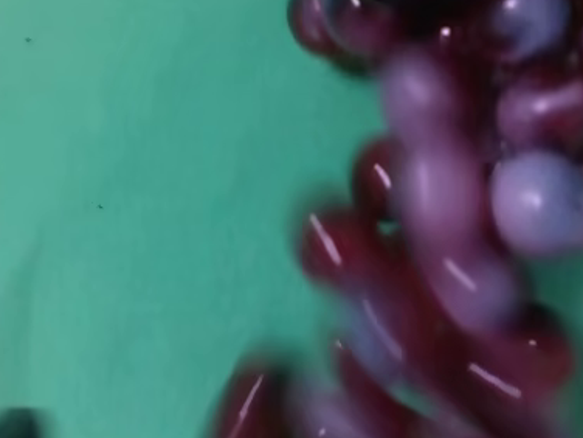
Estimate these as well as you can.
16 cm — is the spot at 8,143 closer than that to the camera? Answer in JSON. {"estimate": false}
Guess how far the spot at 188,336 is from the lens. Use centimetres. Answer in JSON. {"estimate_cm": 23.9}
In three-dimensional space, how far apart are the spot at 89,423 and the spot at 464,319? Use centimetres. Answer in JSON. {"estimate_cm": 10.7}
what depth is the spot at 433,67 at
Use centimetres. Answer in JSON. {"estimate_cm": 18.6}
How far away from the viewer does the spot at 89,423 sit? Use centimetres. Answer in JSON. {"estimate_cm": 24.5}
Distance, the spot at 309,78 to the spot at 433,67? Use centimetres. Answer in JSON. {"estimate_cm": 4.6}
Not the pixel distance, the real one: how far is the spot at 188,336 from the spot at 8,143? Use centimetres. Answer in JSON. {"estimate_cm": 6.5}
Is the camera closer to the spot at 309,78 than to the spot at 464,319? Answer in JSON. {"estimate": false}
